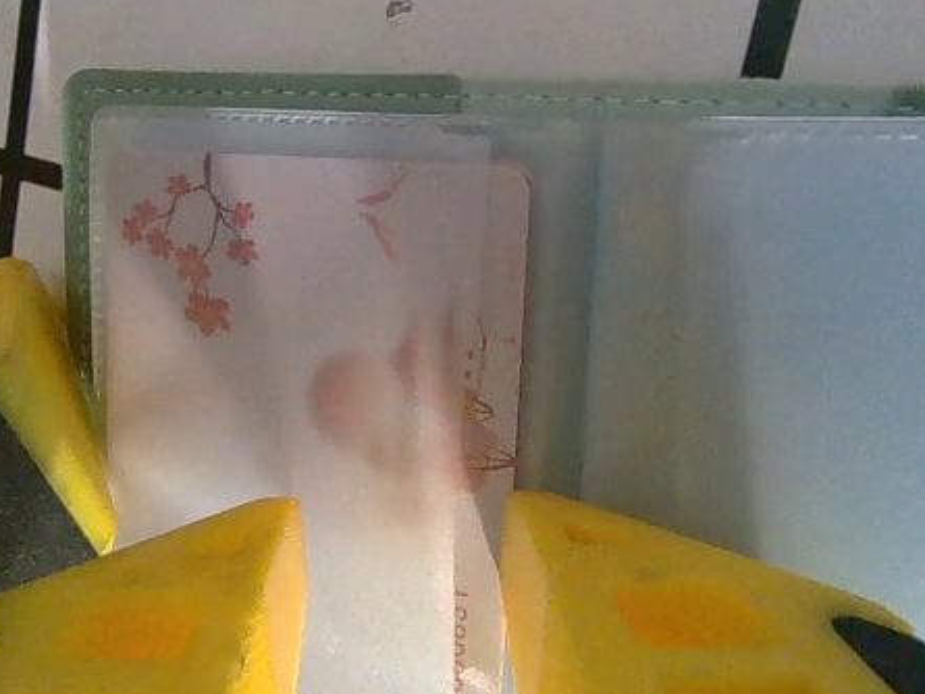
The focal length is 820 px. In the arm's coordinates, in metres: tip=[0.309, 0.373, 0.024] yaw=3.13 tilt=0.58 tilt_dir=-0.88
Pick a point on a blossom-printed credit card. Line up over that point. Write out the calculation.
Blossom-printed credit card: pixel (323, 331)
Spot straight below the gripper: (430, 509)
Offset right in the image ≈ -0.013 m
Offset up in the image ≈ 0.022 m
Image right, in the arm's axes = (cos(yaw), sin(yaw)) = (cos(3.13), sin(3.13)) = (-1.000, 0.012)
Image up, in the arm's axes = (-sin(yaw), cos(yaw)) = (-0.012, -1.000)
Move = offset right · image right + offset up · image up = -0.013 · (-1.000, 0.012) + 0.022 · (-0.012, -1.000) = (0.013, -0.022) m
Goal = tip + move = (0.309, 0.373) + (0.013, -0.022) = (0.322, 0.351) m
Length of the move = √(0.013² + (-0.022)²) = 0.026 m
Lined up already (within 0.02 m)? 0.026 ≥ 0.02, so no
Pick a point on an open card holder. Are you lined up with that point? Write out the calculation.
Open card holder: pixel (265, 92)
Spot straight below the gripper: (430, 509)
Offset right in the image ≈ -0.022 m
Offset up in the image ≈ 0.053 m
Image right, in the arm's axes = (cos(yaw), sin(yaw)) = (cos(3.13), sin(3.13)) = (-1.000, 0.012)
Image up, in the arm's axes = (-sin(yaw), cos(yaw)) = (-0.012, -1.000)
Move = offset right · image right + offset up · image up = -0.022 · (-1.000, 0.012) + 0.053 · (-0.012, -1.000) = (0.021, -0.053) m
Goal = tip + move = (0.309, 0.373) + (0.021, -0.053) = (0.330, 0.320) m
Length of the move = √(0.021² + (-0.053)²) = 0.057 m
Lined up (within 0.02 m)? 0.057 ≥ 0.02, so no
